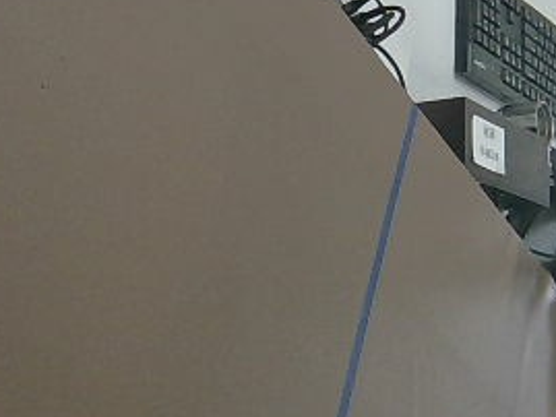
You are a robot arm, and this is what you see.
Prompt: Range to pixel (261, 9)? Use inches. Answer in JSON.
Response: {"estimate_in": 24.2}

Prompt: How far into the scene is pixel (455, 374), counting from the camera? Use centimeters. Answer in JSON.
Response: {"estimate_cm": 81.4}

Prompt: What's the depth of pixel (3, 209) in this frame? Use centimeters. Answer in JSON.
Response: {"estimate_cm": 44.2}

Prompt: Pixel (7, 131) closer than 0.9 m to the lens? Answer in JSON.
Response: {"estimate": true}

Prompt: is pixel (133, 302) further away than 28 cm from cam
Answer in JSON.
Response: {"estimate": true}

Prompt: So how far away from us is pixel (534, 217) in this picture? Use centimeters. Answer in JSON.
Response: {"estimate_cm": 114.0}

